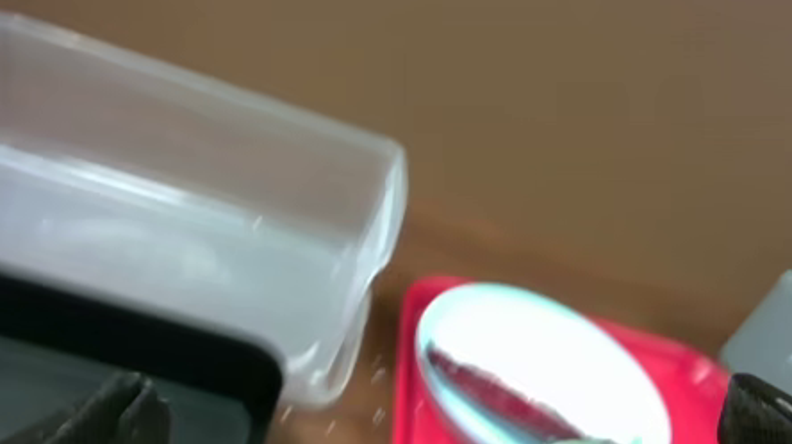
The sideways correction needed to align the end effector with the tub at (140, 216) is 23 cm to the left.
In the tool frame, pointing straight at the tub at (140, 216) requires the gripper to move down.
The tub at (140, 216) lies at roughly 43 cm from the camera.
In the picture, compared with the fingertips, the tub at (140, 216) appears higher.
